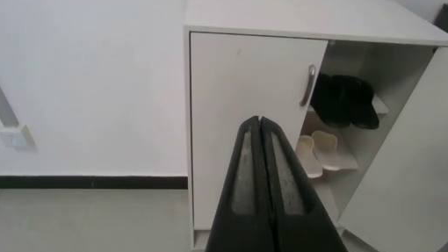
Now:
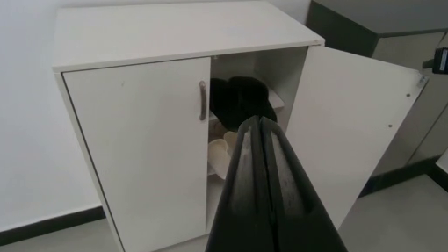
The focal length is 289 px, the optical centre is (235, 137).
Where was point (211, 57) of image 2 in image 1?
[328, 41]
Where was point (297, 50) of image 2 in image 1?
[421, 52]
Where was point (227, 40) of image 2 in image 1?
[348, 28]
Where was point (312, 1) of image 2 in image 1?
[445, 5]
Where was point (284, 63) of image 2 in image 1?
[396, 68]
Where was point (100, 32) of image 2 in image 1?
[226, 5]
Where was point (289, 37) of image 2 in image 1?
[416, 34]
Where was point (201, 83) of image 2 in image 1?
[311, 67]
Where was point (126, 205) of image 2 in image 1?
[209, 175]
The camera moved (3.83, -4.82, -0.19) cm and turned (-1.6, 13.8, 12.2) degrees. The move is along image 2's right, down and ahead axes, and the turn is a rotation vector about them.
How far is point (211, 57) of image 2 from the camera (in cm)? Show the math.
Match in image 1: (328, 41)
Lens distortion: small
Without the rotation = (328, 41) rotated by (1.6, -13.8, -12.2) degrees = (234, 26)
Disparity in y = 26 - 57 = -31 px
Pixels from centre = 26 - 137 = -111 px
Depth = (focal length · move down - pixels from centre · move ahead) / disparity = (289 · (-4.82) - (-111) · (-0.19)) / (-31) = (-1392.98 - 21.09) / (-31) = -1414.07 / (-31) = 45.6 cm
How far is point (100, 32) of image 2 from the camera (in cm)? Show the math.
Match in image 1: (226, 5)
Lens distortion: small
Without the rotation = (226, 5) rotated by (1.6, -13.8, -12.2) degrees = (123, 1)
Disparity in y = 1 - 32 = -31 px
Pixels from centre = 1 - 137 = -136 px
Depth = (focal length · move down - pixels from centre · move ahead) / disparity = (289 · (-4.82) - (-136) · (-0.19)) / (-31) = (-1392.98 - 25.84) / (-31) = -1418.82 / (-31) = 45.8 cm
